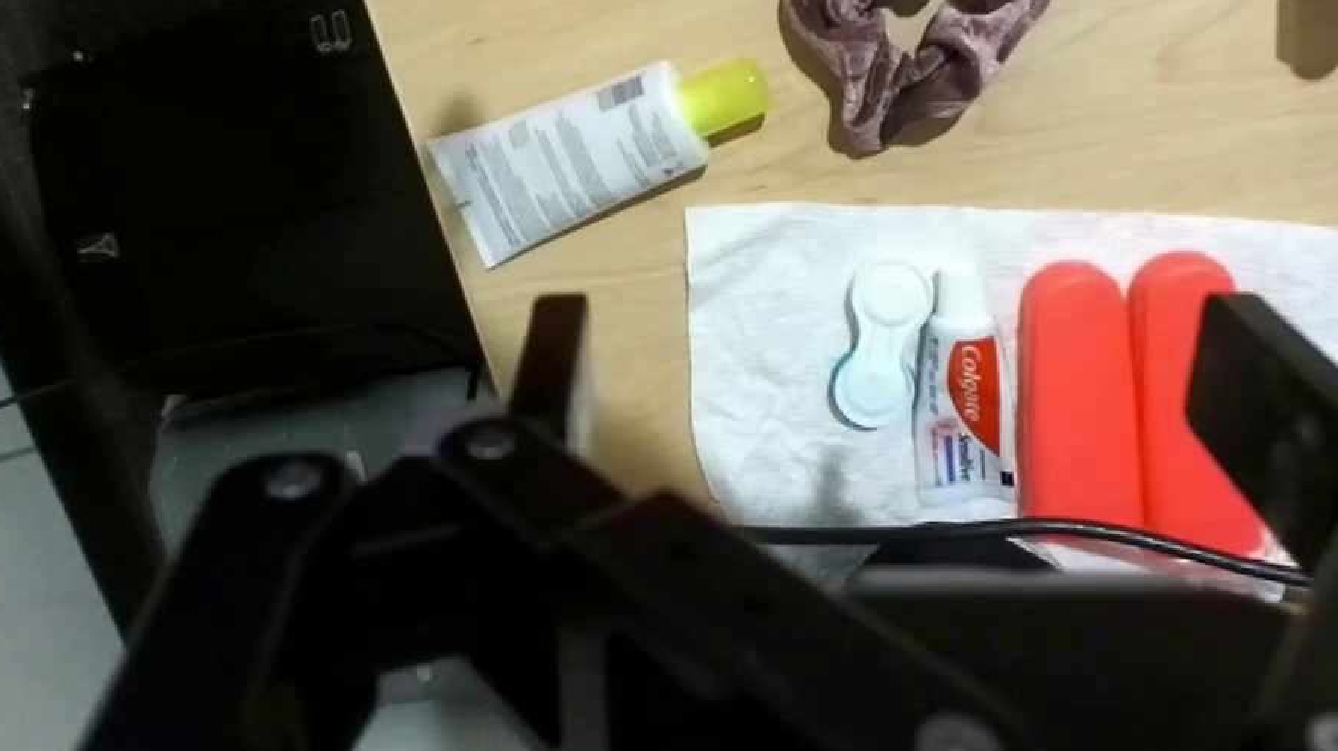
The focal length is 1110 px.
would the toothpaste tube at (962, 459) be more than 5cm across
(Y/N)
N

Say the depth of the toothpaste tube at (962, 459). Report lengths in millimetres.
432mm

